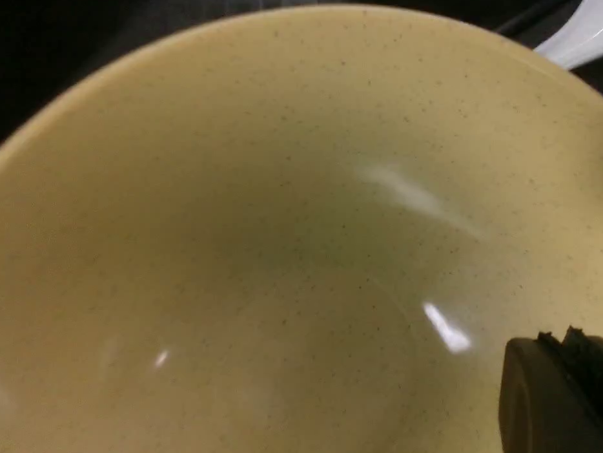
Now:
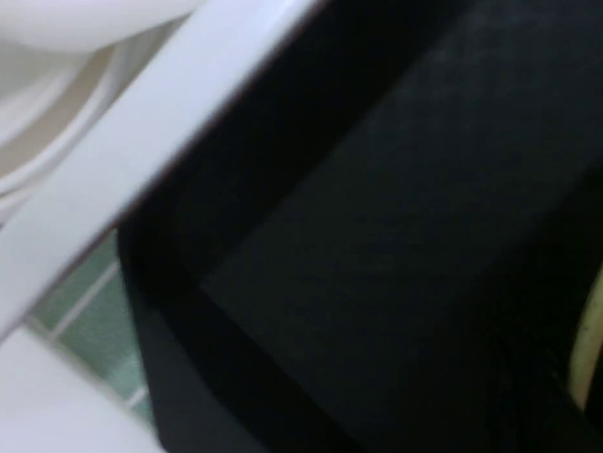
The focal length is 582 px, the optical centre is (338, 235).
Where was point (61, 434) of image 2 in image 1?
out of view
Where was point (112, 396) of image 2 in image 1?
out of view
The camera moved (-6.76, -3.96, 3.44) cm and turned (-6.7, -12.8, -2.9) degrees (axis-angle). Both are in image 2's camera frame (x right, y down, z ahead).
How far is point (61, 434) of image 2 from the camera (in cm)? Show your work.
In image 1: out of view, so can't triangulate
Depth by eye ~ 20.6 cm
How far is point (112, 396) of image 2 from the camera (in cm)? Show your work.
In image 1: out of view, so can't triangulate
Depth by eye ~ 20.6 cm
